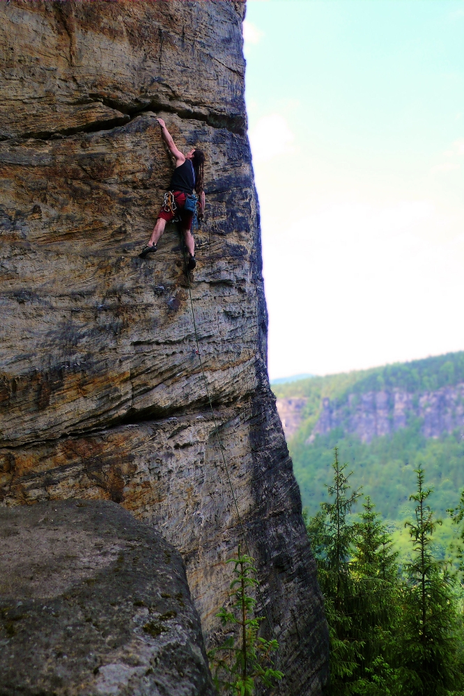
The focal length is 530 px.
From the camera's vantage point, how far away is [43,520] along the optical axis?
5902 mm

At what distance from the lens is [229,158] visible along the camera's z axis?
9195 mm

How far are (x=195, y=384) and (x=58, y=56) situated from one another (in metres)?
5.27

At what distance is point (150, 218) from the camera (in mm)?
8125

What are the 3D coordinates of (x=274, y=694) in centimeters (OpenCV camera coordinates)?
(67, 542, 822)

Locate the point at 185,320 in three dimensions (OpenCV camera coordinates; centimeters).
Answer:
(-71, -42, 806)

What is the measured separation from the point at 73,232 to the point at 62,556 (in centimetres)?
446

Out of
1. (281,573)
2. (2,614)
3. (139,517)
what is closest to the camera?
(2,614)

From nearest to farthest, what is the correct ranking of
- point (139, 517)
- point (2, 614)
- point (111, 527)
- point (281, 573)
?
point (2, 614), point (111, 527), point (139, 517), point (281, 573)

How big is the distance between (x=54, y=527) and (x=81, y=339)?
8.27ft

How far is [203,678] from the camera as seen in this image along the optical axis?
435 cm

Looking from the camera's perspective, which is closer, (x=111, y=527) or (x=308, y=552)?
(x=111, y=527)

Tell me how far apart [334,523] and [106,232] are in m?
9.73

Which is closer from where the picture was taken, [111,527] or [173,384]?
[111,527]

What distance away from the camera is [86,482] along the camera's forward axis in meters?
6.69

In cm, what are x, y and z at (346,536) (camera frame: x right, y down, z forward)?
(284, 467, 1302)

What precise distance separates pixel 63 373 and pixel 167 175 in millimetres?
3571

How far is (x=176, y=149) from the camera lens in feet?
27.1

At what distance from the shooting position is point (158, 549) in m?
5.66

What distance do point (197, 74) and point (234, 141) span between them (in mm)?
1232

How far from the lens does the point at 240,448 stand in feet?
28.3

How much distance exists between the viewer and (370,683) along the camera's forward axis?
386 inches

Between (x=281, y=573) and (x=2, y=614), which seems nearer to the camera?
(x=2, y=614)
